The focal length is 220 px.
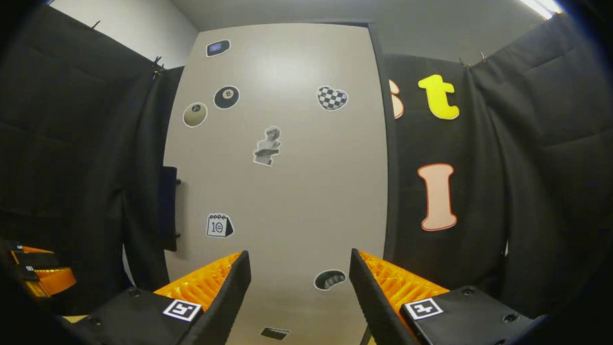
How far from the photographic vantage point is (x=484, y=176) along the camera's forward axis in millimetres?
702

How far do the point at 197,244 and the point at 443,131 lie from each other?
102.5 centimetres

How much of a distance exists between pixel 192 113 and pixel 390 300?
40.5 centimetres

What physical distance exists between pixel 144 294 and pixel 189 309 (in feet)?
0.086

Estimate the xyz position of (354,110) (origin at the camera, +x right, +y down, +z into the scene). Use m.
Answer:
(0.072, -0.103, 0.302)

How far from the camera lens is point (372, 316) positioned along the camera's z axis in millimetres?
86

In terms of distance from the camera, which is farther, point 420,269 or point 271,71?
point 420,269

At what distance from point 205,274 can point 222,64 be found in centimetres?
39.9

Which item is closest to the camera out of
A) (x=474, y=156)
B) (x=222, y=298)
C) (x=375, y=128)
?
(x=222, y=298)

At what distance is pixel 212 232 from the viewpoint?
0.308m

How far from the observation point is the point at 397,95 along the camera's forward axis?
0.929 metres

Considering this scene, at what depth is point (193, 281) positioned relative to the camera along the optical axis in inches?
3.65

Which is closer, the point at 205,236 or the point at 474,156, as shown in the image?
the point at 205,236

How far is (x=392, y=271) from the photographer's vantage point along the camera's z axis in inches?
4.27

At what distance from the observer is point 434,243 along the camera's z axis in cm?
77.7

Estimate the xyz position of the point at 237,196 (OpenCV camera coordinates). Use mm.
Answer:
(-103, 42, 309)

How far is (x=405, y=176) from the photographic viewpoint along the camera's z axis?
2.831 feet

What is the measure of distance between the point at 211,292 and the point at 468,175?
1.014m

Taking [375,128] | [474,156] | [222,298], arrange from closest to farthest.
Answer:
[222,298] < [375,128] < [474,156]

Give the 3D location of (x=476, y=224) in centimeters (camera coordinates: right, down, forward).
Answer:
(74.6, 26.6, 70.2)

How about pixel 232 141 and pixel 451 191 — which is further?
pixel 451 191

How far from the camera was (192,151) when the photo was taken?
0.328m

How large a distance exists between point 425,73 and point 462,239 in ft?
3.112
